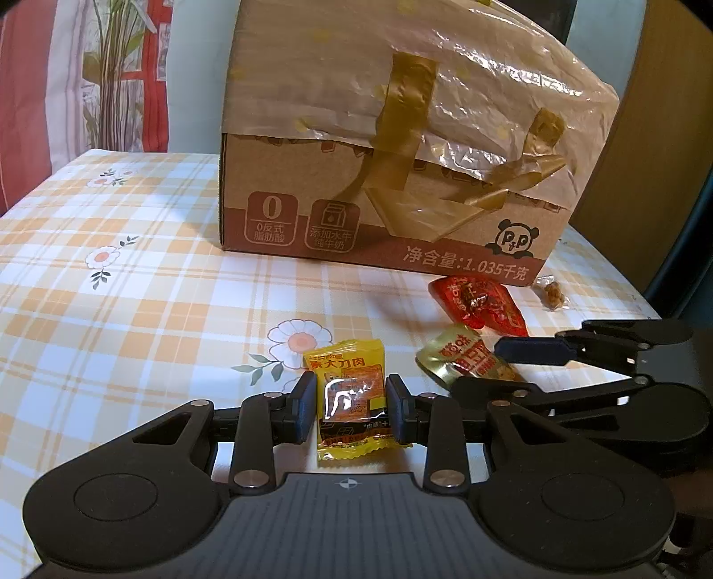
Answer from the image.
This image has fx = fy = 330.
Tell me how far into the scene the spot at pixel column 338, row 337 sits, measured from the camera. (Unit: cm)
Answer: In this image, the depth of the spot at pixel column 338, row 337 is roughly 20.3cm.
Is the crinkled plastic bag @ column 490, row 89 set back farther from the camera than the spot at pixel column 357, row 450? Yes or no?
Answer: Yes
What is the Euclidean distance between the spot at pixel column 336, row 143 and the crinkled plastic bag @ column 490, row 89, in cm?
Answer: The distance of the spot at pixel column 336, row 143 from the crinkled plastic bag @ column 490, row 89 is about 11.1cm.
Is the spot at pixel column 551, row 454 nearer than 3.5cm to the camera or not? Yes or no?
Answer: No
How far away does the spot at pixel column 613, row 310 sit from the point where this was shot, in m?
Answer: Along the camera's viewing axis, the spot at pixel column 613, row 310 is 0.314m out.
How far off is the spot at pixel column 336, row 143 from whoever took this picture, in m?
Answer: The camera is separated from the spot at pixel column 336, row 143 by 0.194m.
